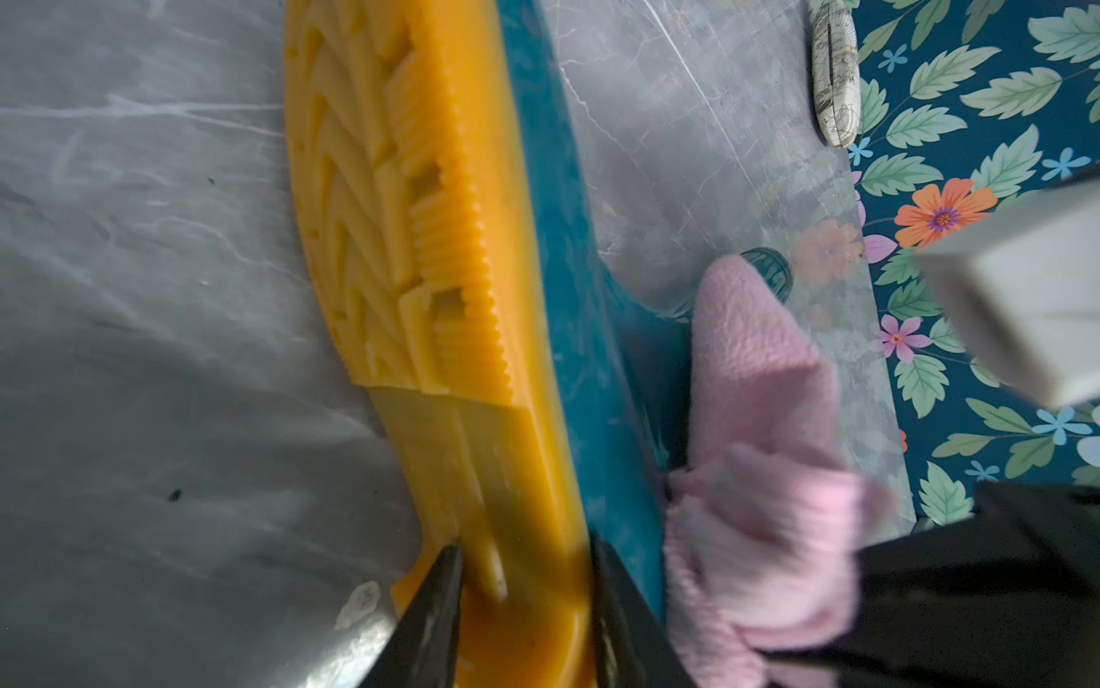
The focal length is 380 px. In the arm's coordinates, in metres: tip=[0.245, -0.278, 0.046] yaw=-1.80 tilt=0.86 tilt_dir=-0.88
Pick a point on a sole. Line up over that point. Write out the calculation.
Sole: at (403, 130)
Going straight down, the gripper lands at: (533, 561)
Error right in the image ≈ -0.044 m
Error up in the image ≈ 0.076 m
Image right, in the arm's axes = (cos(yaw), sin(yaw)) = (cos(-1.80), sin(-1.80)) = (-0.227, -0.974)
Image up, in the arm's axes = (-sin(yaw), cos(yaw)) = (0.974, -0.227)
Move = error right · image right + error up · image up = -0.044 · (-0.227, -0.974) + 0.076 · (0.974, -0.227) = (0.084, 0.026) m
Goal = tip + move = (0.245, -0.278) + (0.084, 0.026) = (0.329, -0.252) m
Length of the move = √(0.084² + 0.026²) = 0.088 m
Lined up already (within 0.02 m)? 0.088 ≥ 0.02, so no
